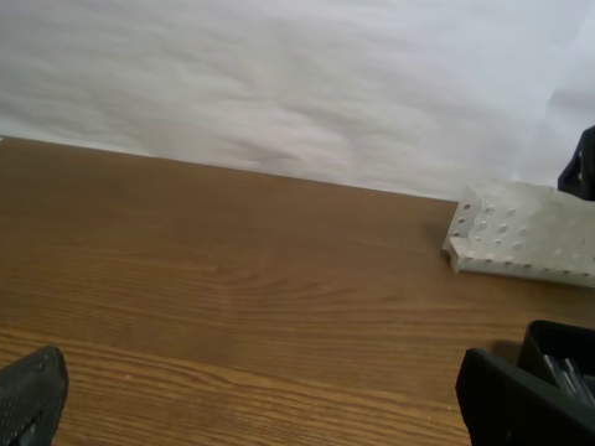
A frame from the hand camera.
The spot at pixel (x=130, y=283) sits 36.8 cm from the camera.
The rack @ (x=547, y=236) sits 45.9 cm from the camera.
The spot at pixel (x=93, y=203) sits 48.3 cm from the camera.
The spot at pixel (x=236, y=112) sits 59.3 cm from the camera.
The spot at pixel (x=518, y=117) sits 58.1 cm from the camera.
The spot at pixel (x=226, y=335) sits 33.2 cm from the camera.
